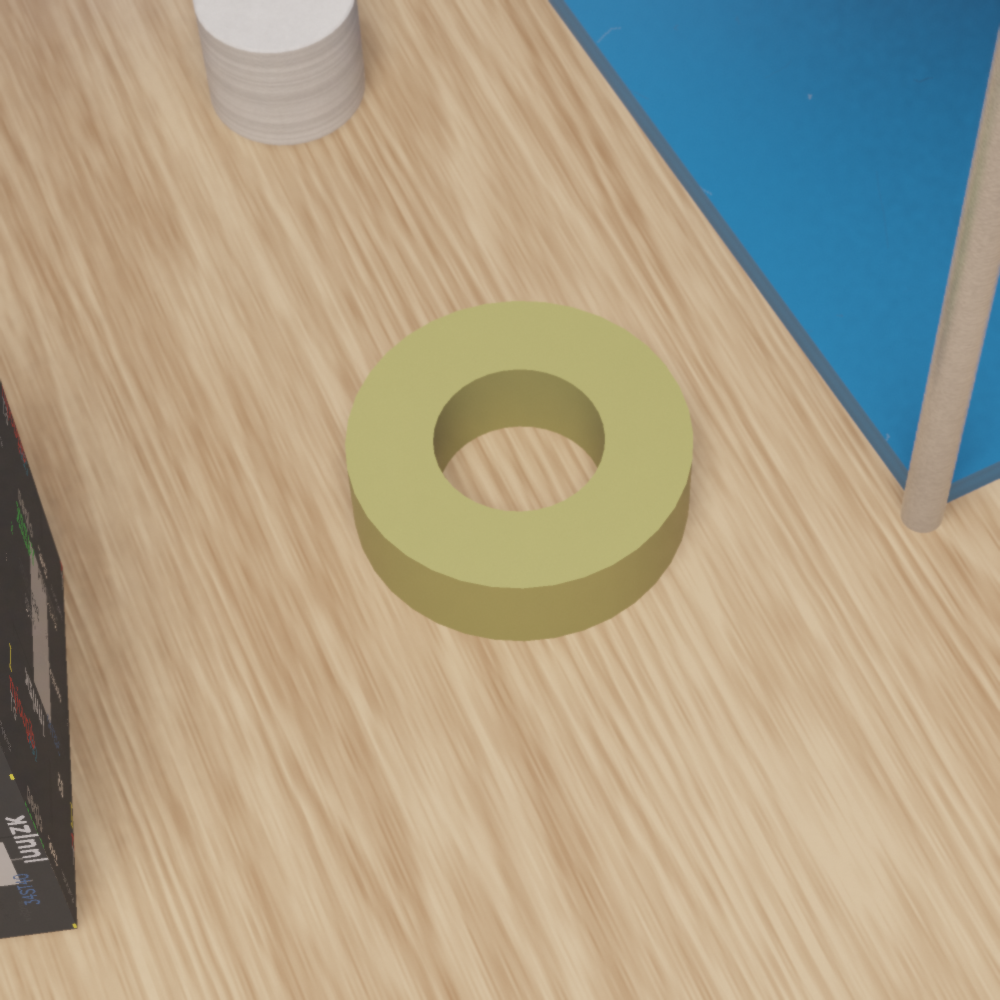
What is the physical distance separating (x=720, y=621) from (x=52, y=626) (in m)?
0.122

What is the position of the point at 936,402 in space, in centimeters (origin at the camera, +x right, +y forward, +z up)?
(7.7, 43.4, 1.7)

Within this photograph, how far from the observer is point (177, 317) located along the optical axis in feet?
1.643

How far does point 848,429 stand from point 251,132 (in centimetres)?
14.2

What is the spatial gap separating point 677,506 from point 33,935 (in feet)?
0.451

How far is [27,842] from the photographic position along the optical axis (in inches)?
15.66

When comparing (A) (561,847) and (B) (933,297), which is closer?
(A) (561,847)

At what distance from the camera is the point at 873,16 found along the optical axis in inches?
20.93

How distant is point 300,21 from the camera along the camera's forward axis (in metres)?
0.505

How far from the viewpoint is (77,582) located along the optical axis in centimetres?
46.7

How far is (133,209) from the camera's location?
51.6 centimetres

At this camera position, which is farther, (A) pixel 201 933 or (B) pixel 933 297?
(B) pixel 933 297

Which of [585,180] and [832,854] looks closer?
[832,854]

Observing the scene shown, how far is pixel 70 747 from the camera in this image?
44.8cm

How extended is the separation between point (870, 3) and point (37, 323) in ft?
0.625

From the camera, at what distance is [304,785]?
44.2 cm

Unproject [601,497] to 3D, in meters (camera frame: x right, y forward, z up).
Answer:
(0.019, 0.452, 0.000)
